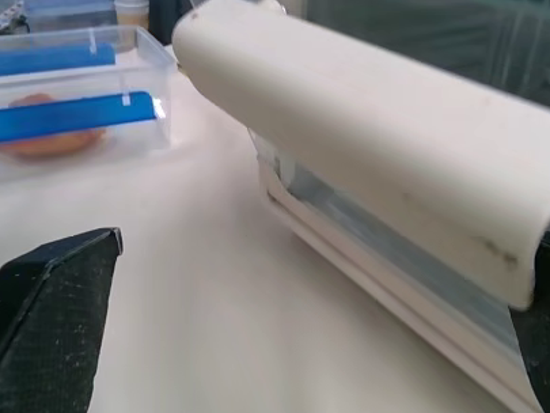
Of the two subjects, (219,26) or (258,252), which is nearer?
(219,26)

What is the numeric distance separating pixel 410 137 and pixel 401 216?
0.052 feet

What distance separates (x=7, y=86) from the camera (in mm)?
339

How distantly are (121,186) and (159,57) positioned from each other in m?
0.110

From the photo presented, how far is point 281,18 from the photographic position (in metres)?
0.136

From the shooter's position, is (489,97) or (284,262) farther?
(284,262)

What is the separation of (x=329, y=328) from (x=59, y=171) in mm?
239

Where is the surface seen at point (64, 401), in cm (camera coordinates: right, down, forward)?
(-3.0, 2.7, 7.5)

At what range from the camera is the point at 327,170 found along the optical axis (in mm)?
118

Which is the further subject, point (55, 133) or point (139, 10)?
point (139, 10)

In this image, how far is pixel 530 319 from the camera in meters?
0.082

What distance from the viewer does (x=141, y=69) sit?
0.370 meters

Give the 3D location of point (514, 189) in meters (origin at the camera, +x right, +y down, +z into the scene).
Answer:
(0.036, -0.003, 0.081)

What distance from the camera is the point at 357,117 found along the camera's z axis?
103 mm

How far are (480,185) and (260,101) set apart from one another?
0.198 ft

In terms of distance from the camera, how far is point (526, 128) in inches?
3.39

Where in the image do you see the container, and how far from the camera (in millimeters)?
[18,114], 338 millimeters

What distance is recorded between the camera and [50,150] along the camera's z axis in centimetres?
37.4
